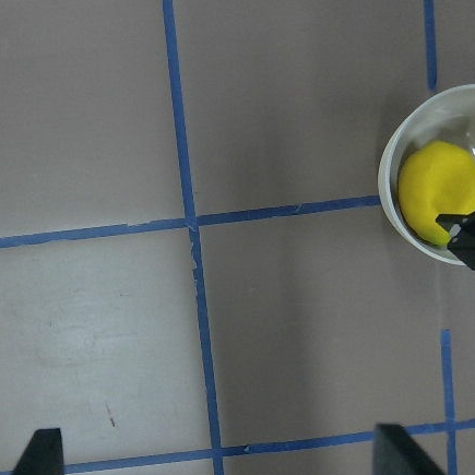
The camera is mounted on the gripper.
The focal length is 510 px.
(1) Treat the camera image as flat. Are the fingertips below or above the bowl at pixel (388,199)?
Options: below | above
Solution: below
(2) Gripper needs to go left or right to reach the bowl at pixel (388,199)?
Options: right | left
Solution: right
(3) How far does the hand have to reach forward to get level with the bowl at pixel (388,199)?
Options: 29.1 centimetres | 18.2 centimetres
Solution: 29.1 centimetres
